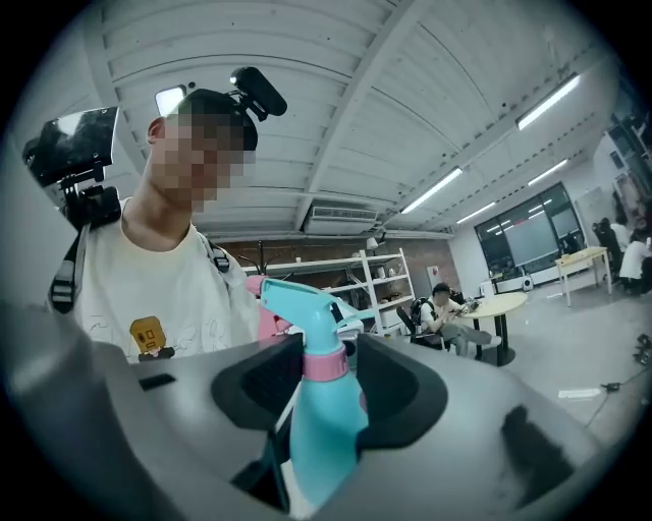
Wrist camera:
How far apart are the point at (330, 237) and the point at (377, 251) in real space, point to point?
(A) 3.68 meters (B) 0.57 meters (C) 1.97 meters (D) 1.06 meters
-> (D)
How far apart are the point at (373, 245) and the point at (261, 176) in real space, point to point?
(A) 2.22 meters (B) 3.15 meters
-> (A)
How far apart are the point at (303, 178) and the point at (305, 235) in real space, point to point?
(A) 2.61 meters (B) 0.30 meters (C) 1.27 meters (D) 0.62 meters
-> (C)
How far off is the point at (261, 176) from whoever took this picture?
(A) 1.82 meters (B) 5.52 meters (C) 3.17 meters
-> (A)
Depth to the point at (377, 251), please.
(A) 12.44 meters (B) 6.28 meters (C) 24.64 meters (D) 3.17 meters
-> (D)
